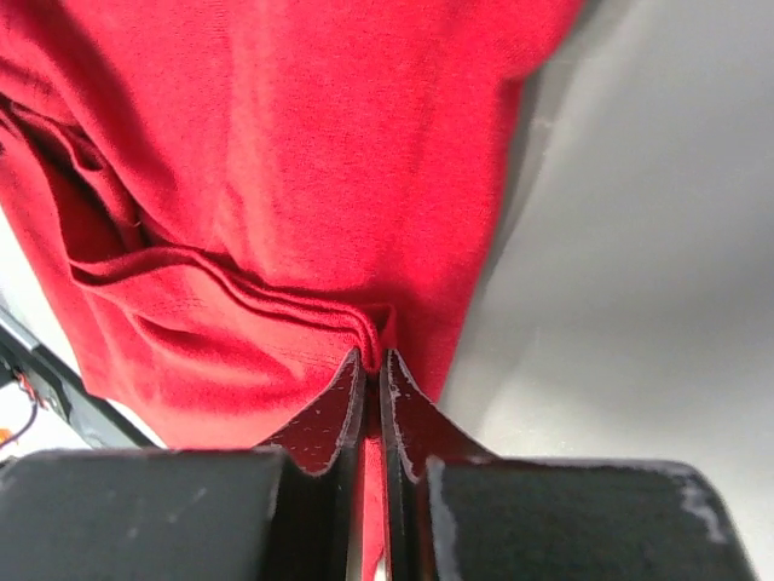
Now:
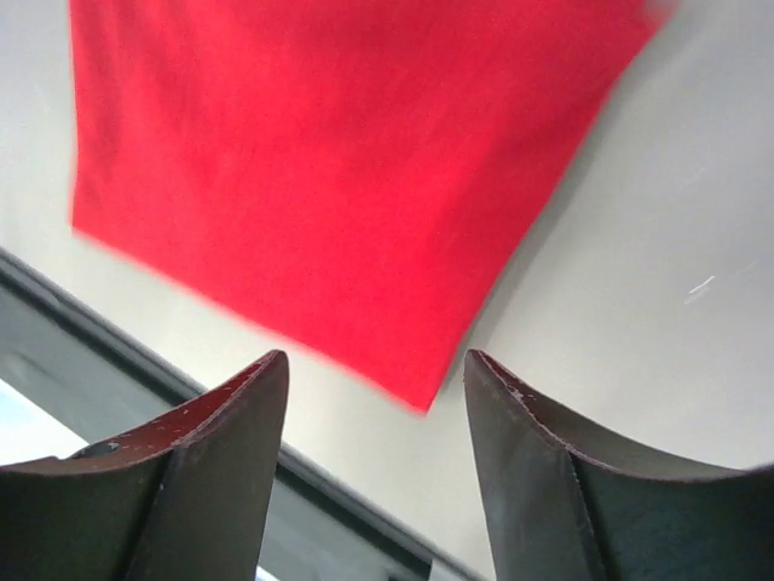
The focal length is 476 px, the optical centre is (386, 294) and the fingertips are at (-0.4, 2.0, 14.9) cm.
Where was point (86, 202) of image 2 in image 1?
[92, 373]
